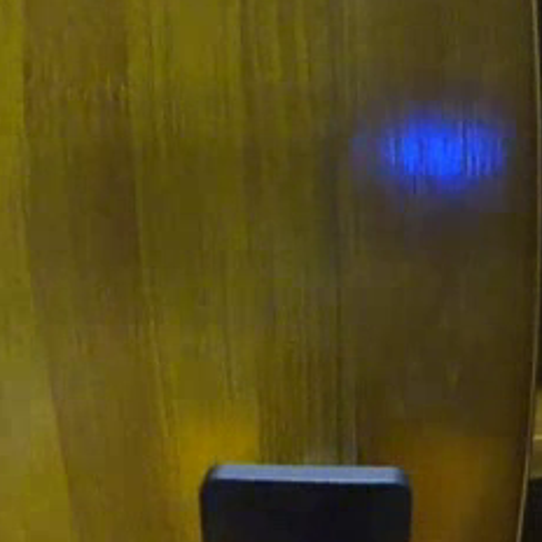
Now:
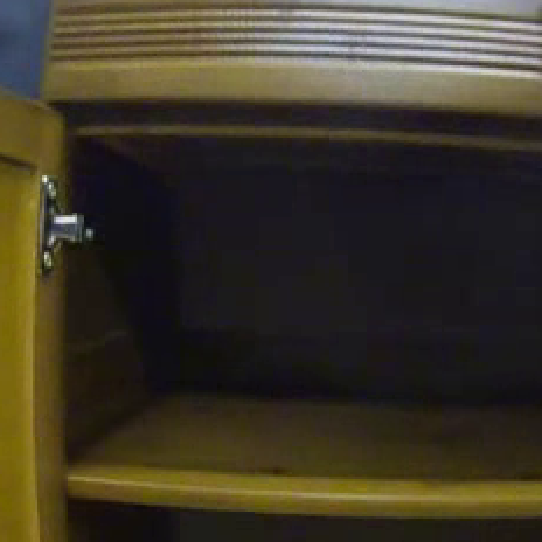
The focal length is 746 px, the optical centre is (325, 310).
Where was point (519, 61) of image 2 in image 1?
out of view
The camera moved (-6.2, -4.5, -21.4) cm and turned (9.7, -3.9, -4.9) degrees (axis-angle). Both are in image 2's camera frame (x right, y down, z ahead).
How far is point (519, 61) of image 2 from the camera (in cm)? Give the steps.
Match in image 1: out of view, so can't triangulate
Depth by eye ≈ 34.6 cm
